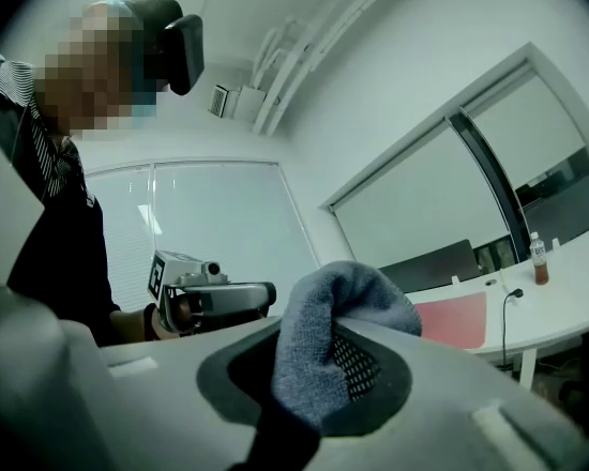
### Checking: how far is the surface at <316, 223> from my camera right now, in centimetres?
I'd estimate 156.5 centimetres.

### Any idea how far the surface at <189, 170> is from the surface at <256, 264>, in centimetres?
Around 94.3 centimetres, point to point.

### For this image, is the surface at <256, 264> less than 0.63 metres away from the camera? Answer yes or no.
no

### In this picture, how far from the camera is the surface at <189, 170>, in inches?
Around 45.9 inches.

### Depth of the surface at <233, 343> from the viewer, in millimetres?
The depth is 65 millimetres.

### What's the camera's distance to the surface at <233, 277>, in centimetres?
106.4 centimetres, roughly.

